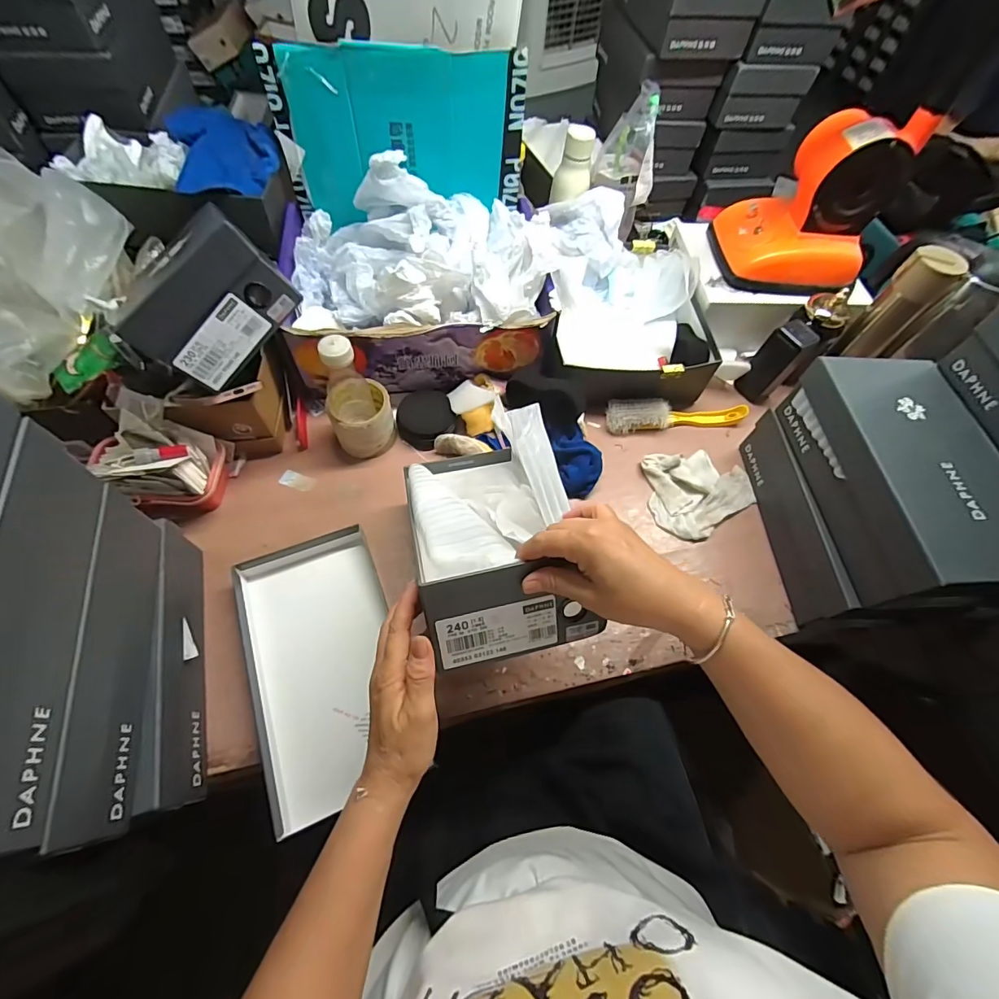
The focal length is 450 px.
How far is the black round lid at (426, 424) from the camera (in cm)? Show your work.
Opposite edges: (396, 420), (457, 420)
Real span across the line of sight ≈ 9.6 cm
Span in pixels = 457 − 396 = 61 px
Distance from the camera = focal length × real span ÷ span in pixels = 450 × 9.6 ÷ 61 = 70.8 cm
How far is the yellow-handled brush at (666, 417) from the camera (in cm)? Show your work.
Opposite edges: (604, 417), (749, 412)
Real span across the line of sight ≈ 23.9 cm
Span in pixels = √((749 − 604)² + (417 − 412)²) = 145 px
Distance from the camera = focal length × real span ÷ span in pixels = 450 × 23.9 ÷ 145 = 74.2 cm
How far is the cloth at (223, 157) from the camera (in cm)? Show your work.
Opposite edges: (168, 134), (274, 135)
Real span across the line of sight ≈ 15.5 cm
Span in pixels = √((274 − 168)² + (135 − 134)²) = 106 px
Distance from the camera = focal length × real span ÷ span in pixels = 450 × 15.5 ÷ 106 = 65.8 cm
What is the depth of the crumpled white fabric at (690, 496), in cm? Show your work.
Opposite edges: (648, 500), (755, 500)
Real span across the line of sight ≈ 16.3 cm
Span in pixels = 755 − 648 = 107 px
Distance from the camera = focal length × real span ÷ span in pixels = 450 × 16.3 ÷ 107 = 68.6 cm
